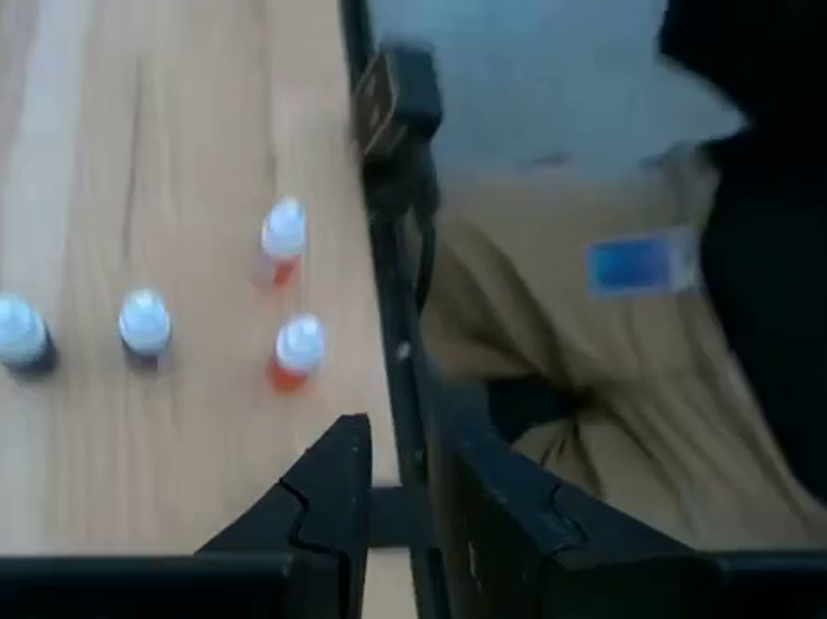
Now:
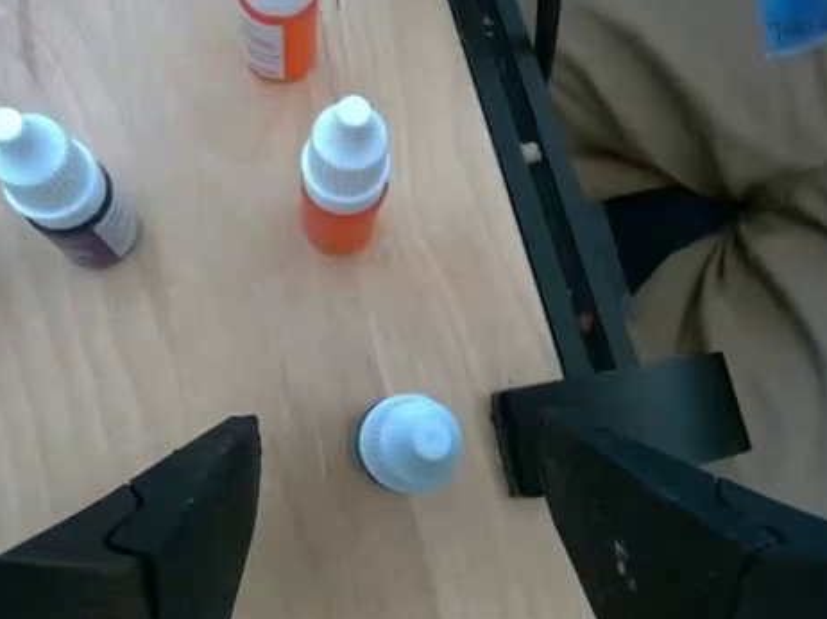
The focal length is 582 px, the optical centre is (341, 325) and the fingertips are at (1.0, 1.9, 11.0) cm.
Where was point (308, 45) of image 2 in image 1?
[289, 275]
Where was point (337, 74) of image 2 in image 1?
[302, 290]
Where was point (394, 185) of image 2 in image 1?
[323, 362]
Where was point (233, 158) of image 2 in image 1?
[234, 325]
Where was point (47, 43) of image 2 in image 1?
[138, 237]
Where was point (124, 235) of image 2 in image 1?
[166, 360]
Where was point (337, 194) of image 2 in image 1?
[292, 365]
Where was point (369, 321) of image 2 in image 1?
[295, 436]
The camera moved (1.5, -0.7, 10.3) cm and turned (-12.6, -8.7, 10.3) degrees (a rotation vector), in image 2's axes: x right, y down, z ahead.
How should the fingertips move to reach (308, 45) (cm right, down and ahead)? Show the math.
Match in image 1: (289, 275)
Lens distortion: small
Without the rotation = (289, 275) rotated by (12.6, 8.7, -10.3) degrees = (357, 145)
Parallax in y = 145 - 45 = 100 px
Pixels from centre = 145 - 325 = -180 px
Depth = (focal length * move down - pixels from centre * move ahead) / parallax = (582 * (-0.7) - (-180) * 10.3) / 100 = (-407.4 - (-1854)) / 100 = 1446.6 / 100 = 14.5 cm
Right of the camera = (x - centre x) * depth / focal length = (308 - 341) * 14.5 / 582 = -0.8 cm
Down from the camera = (y - centre y) * depth / focal length = (45 - 325) * 14.5 / 582 = -7.0 cm
Offset = (right, down, depth) - fingertips = (-0.8, -7.0, 14.5) - (1.0, 1.9, 11.0) = (-1.8, -8.9, 3.5) cm
If I closed now, would that point be between the fingertips? no
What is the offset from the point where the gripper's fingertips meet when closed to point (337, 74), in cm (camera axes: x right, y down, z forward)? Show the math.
Match in image 1: (302, 290)
Lens distortion: small
Without the rotation = (302, 290) rotated by (12.6, 8.7, -10.3) degrees = (373, 158)
Parallax in y = 158 - 74 = 84 px
Pixels from centre = 158 - 325 = -167 px
Depth = (focal length * move down - pixels from centre * move ahead) / parallax = (582 * (-0.7) - (-167) * 10.3) / 84 = (-407.4 - (-1720.1)) / 84 = 1312.7 / 84 = 15.6 cm
Right of the camera = (x - centre x) * depth / focal length = (337 - 341) * 15.6 / 582 = -0.1 cm
Down from the camera = (y - centre y) * depth / focal length = (74 - 325) * 15.6 / 582 = -6.7 cm
Offset = (right, down, depth) - fingertips = (-0.1, -6.7, 15.6) - (1.0, 1.9, 11.0) = (-1.1, -8.6, 4.6) cm
If I closed now, would that point be between the fingertips? no
